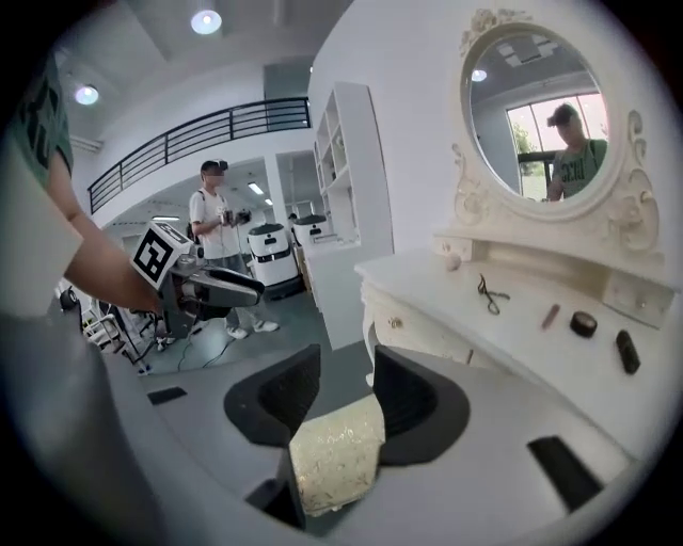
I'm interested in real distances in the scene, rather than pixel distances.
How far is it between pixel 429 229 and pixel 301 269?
1.98 meters

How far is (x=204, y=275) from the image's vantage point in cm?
20.0

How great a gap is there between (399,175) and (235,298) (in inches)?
38.78

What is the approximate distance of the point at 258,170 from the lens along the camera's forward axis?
2.82m

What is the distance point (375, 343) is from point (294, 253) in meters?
2.03

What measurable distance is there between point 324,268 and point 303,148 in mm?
2720

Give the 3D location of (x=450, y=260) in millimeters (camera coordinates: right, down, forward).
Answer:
(305, -24, 416)

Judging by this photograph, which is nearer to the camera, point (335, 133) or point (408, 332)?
point (408, 332)

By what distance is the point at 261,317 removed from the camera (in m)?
1.88

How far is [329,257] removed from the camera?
1.00 meters

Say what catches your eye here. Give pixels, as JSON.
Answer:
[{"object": "stool", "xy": [332, 453]}]

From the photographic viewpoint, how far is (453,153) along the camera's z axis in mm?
468

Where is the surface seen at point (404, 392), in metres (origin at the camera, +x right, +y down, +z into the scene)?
(0.034, 0.070, 0.075)

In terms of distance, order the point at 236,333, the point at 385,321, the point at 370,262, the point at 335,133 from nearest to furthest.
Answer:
the point at 385,321, the point at 370,262, the point at 335,133, the point at 236,333

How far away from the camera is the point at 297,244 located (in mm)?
2357

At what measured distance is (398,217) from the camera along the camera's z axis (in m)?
0.97

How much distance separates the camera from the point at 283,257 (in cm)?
227.8

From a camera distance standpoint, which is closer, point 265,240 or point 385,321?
point 385,321
